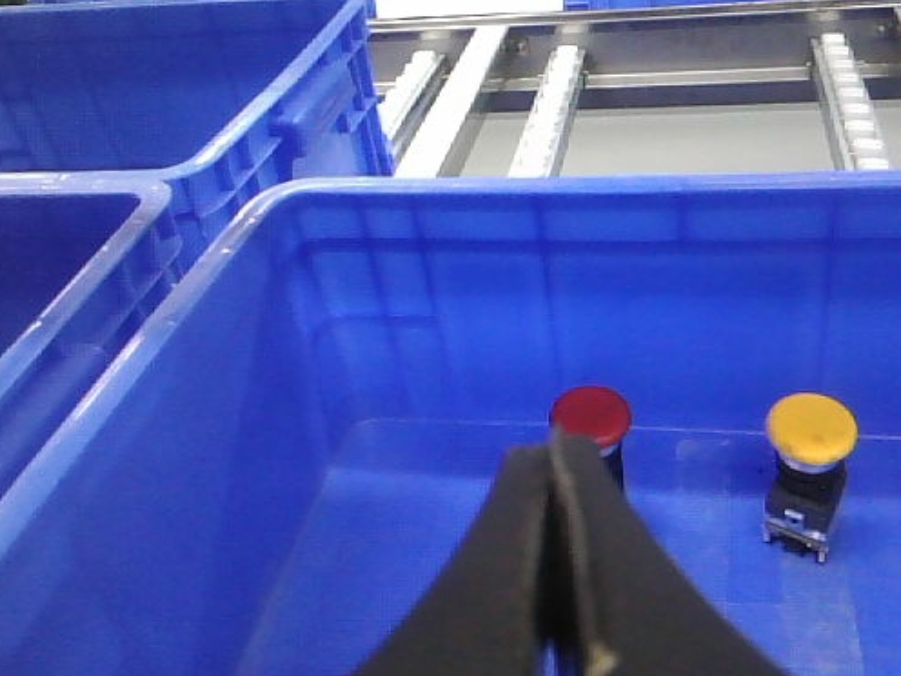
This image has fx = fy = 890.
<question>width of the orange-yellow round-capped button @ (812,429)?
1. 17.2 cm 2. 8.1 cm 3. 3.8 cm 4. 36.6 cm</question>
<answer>3</answer>
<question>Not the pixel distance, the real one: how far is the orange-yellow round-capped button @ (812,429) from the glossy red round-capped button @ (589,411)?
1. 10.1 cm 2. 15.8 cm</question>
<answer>1</answer>
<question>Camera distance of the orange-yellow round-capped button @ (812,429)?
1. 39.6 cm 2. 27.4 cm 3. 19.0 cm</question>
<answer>1</answer>
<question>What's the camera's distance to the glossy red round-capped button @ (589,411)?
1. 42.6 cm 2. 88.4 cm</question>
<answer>1</answer>
